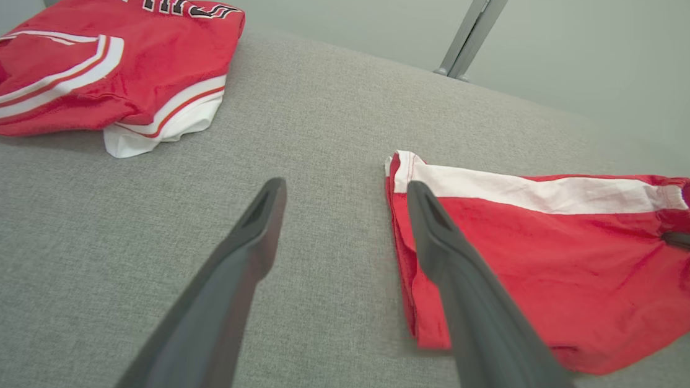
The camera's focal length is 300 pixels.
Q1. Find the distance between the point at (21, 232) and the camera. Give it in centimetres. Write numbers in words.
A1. Eighteen centimetres

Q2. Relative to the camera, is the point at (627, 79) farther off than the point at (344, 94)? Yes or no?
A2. Yes

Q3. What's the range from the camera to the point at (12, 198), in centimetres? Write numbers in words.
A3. Nineteen centimetres

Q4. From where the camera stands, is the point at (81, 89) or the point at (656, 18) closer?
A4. The point at (81, 89)

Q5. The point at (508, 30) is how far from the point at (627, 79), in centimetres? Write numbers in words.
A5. Thirty-seven centimetres

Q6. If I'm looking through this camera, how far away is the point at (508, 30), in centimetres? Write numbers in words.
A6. Seventy-two centimetres

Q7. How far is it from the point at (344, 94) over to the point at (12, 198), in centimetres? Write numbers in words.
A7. Thirty centimetres

